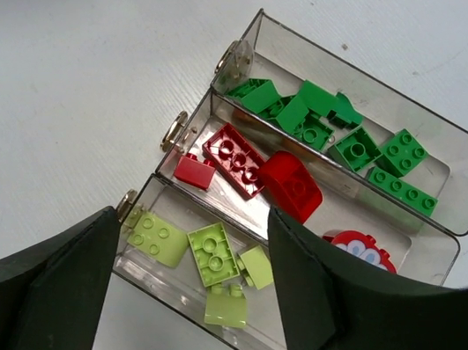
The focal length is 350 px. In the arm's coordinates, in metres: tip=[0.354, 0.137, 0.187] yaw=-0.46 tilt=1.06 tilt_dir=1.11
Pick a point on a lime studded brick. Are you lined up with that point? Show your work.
Lime studded brick: at (213, 256)
Spot straight below the gripper: (198, 227)
Error right in the image ≈ 0.013 m
Error up in the image ≈ -0.024 m
Image right, in the arm's axes = (cos(yaw), sin(yaw)) = (cos(-0.46), sin(-0.46)) = (0.896, -0.444)
Image up, in the arm's axes = (-sin(yaw), cos(yaw)) = (0.444, 0.896)
Move = error right × image right + error up × image up = 0.013 × (0.896, -0.444) + (-0.024) × (0.444, 0.896) = (0.001, -0.027) m
Goal = tip + move = (0.354, 0.137) + (0.001, -0.027) = (0.355, 0.110) m
Length of the move = √(0.001² + (-0.027)²) = 0.027 m
Lined up (within 0.02 m)? 0.027 ≥ 0.02, so no
